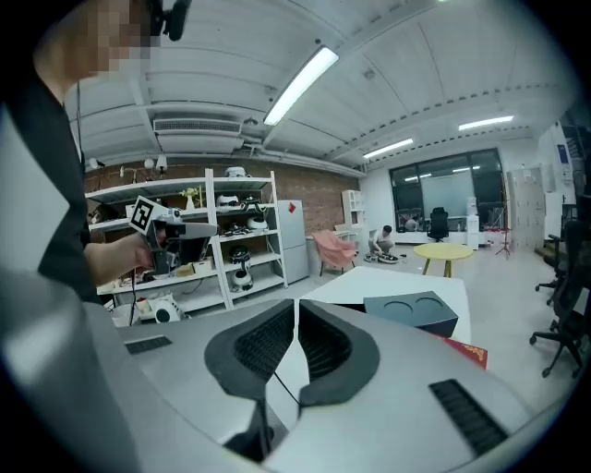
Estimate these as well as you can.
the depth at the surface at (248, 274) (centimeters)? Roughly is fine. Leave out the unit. 219
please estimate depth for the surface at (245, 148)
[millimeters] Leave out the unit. 2405
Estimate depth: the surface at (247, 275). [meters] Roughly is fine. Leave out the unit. 2.16
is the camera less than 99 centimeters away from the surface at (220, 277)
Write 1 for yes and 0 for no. 0
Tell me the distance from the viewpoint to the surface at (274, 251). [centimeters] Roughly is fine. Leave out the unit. 259
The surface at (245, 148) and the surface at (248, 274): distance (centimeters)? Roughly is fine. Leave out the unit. 236
